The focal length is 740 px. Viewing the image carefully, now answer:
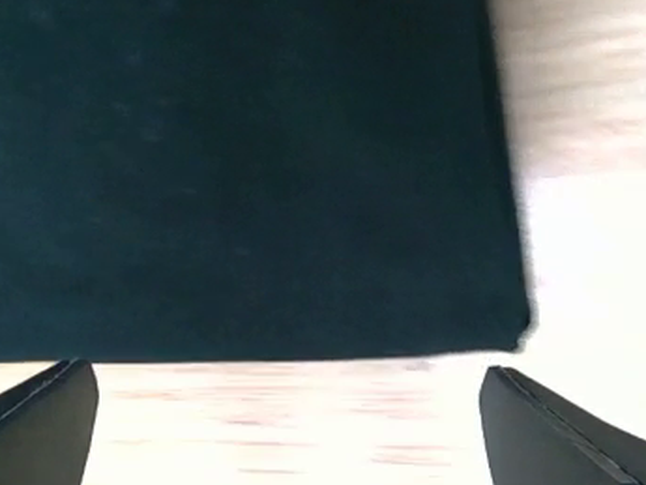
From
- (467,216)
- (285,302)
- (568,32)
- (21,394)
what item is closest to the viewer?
(21,394)

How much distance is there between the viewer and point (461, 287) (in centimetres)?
20.3

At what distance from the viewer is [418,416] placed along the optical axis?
0.783 feet

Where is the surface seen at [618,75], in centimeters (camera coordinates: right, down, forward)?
(6.8, -3.8, 17.2)

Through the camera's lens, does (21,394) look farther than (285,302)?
No

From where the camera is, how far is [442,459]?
0.805 ft

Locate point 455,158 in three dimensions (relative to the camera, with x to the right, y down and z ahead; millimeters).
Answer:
(33, -21, 184)

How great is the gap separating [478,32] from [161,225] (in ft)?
0.334

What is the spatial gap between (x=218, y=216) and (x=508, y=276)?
3.22 inches

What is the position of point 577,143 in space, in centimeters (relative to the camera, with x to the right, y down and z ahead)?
(6.2, -2.4, 18.2)

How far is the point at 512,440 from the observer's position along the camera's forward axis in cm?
12.7

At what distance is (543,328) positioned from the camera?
210 mm

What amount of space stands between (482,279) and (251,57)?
85mm

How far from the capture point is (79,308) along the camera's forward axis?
9.42 inches

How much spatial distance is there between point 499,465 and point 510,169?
0.082 meters

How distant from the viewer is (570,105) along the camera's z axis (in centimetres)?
17.8

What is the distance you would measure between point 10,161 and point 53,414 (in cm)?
12.0

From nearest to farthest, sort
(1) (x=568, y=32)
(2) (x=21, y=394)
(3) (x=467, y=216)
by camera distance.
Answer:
(2) (x=21, y=394) → (1) (x=568, y=32) → (3) (x=467, y=216)

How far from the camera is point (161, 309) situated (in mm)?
231

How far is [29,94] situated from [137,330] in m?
0.081

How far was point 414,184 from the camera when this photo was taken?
0.621 ft

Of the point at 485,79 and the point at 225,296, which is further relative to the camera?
the point at 225,296

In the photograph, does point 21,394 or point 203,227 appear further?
point 203,227
